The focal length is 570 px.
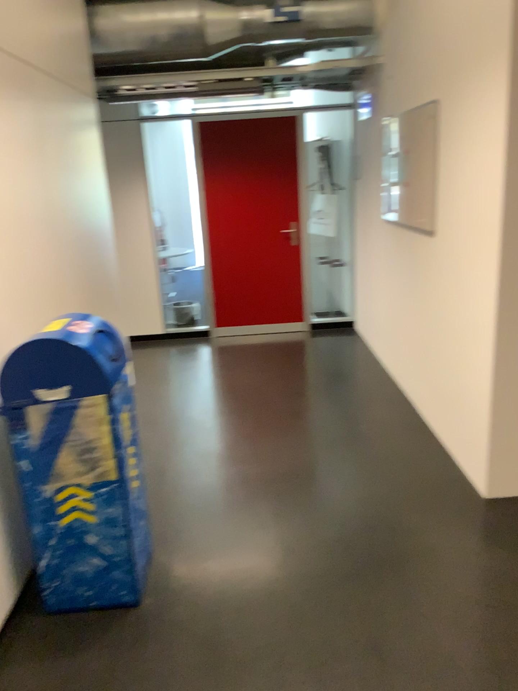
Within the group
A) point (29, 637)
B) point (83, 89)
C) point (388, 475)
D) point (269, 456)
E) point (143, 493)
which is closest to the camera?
point (29, 637)

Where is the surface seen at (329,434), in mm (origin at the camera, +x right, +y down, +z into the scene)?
(444, 602, 3549)

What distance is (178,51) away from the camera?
4129 millimetres

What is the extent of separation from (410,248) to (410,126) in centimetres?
76

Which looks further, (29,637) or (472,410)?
(472,410)

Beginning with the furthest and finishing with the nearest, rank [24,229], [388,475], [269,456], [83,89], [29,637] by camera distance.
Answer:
[83,89] → [269,456] → [388,475] → [24,229] → [29,637]

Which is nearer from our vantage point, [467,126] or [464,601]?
[464,601]

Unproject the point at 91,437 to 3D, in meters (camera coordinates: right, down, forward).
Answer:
(-0.59, 0.35, 2.03)

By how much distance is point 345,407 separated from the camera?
155 inches

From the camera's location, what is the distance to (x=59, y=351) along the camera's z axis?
6.58ft

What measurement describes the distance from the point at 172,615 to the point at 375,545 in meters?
0.90

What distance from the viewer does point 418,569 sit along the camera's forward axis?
2311 millimetres

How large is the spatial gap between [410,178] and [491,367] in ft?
4.01

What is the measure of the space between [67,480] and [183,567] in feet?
2.25

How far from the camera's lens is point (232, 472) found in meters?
3.16

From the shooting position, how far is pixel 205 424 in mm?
3822

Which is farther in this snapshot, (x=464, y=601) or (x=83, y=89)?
(x=83, y=89)

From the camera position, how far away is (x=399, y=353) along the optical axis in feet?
12.8

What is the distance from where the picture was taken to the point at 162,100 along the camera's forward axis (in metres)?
4.47

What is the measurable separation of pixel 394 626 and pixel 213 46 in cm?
385

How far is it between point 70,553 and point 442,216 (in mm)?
2408

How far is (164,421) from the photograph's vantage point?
3893 mm

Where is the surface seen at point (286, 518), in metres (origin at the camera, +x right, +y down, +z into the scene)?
(0.13, 0.85, 2.70)
